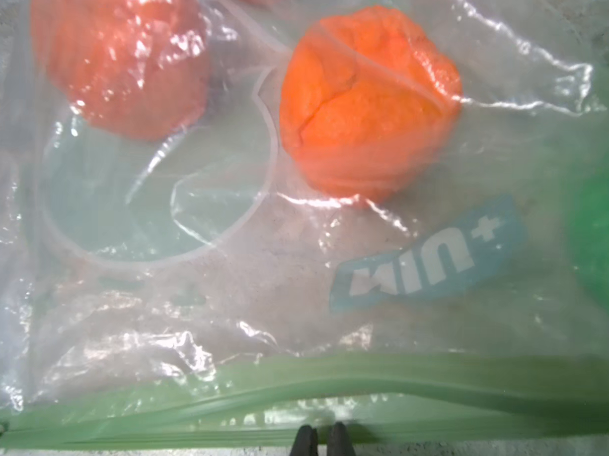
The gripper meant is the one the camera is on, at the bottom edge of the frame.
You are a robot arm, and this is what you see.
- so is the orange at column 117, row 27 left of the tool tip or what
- Yes.
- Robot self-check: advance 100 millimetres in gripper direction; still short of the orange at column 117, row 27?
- No.
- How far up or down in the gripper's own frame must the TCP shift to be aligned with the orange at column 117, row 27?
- 101 millimetres up.
